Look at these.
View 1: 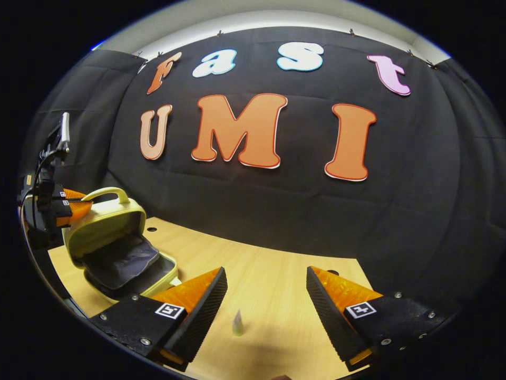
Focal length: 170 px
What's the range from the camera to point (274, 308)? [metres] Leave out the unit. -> 0.347
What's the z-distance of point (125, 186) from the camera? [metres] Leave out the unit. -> 0.866
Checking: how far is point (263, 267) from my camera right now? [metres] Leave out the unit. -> 0.554
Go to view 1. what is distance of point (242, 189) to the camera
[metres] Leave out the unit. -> 0.644
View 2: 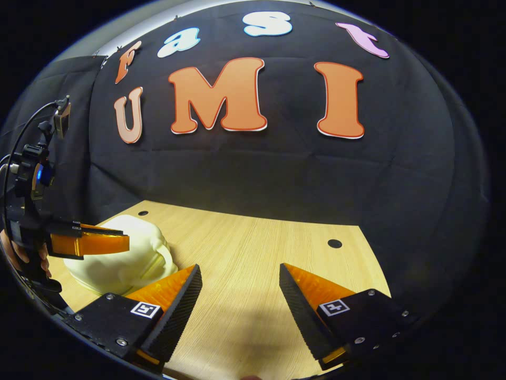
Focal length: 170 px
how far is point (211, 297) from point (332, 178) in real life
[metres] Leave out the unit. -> 0.548
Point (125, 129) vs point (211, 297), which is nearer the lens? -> point (211, 297)
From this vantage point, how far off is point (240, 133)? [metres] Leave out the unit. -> 0.536
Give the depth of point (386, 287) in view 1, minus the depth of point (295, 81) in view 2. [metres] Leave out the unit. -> 0.111
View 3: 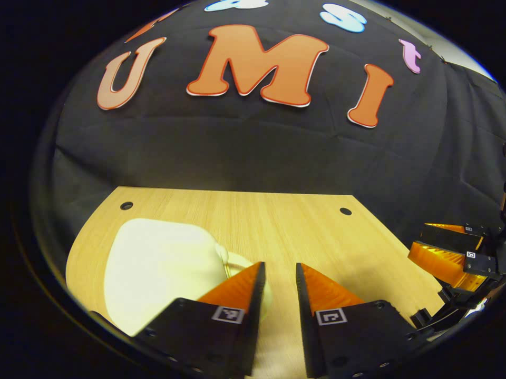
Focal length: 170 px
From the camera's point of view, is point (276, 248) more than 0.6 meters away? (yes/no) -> No
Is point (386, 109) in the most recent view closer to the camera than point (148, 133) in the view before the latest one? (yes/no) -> Yes
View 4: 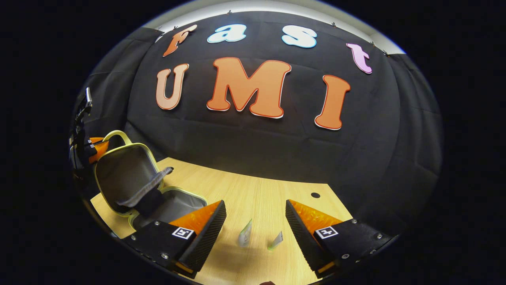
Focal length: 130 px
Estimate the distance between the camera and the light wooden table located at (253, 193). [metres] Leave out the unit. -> 0.557
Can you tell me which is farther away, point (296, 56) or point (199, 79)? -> point (199, 79)
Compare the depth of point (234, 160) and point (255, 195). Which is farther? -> point (234, 160)
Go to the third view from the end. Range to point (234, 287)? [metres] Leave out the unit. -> 0.353
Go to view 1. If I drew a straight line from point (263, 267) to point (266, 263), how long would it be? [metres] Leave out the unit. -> 0.024
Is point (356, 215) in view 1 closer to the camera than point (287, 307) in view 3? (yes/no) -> No
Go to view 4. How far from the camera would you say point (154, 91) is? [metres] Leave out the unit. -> 0.553
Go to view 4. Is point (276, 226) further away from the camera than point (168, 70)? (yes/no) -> No
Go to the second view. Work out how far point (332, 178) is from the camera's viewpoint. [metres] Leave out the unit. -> 0.545
